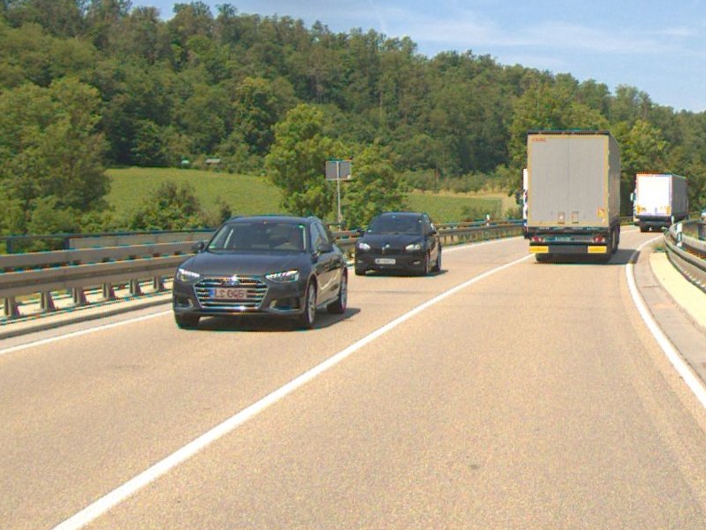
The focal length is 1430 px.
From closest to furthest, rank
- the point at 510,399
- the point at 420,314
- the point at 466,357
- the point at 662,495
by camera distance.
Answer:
1. the point at 662,495
2. the point at 510,399
3. the point at 466,357
4. the point at 420,314

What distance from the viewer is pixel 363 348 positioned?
1674cm

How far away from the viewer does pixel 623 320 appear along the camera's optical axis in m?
21.1

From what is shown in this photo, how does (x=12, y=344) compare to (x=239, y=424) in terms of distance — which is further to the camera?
(x=12, y=344)

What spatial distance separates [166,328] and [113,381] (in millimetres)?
5959

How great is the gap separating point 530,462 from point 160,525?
262cm

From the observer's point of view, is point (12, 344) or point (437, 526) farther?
point (12, 344)

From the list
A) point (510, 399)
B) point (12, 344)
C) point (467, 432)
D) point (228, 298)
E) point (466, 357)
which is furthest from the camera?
point (228, 298)

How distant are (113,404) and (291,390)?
1609 millimetres

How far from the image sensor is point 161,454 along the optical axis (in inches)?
371

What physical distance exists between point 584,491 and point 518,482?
47cm

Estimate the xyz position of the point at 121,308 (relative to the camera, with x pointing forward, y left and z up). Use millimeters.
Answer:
(22469, 3473, -624)

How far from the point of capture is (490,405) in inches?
463

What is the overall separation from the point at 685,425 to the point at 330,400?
9.86 ft

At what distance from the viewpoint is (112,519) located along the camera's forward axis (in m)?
7.51

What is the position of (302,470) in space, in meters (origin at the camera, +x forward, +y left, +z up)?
(8.80, 0.30, -1.18)

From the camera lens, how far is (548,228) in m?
43.0

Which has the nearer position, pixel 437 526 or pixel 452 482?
pixel 437 526

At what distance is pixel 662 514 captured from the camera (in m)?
7.50

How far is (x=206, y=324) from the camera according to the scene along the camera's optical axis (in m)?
20.2

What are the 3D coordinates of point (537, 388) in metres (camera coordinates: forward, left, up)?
(12.89, -1.65, -1.06)

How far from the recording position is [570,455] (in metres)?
9.28

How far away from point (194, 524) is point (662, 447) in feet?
11.9
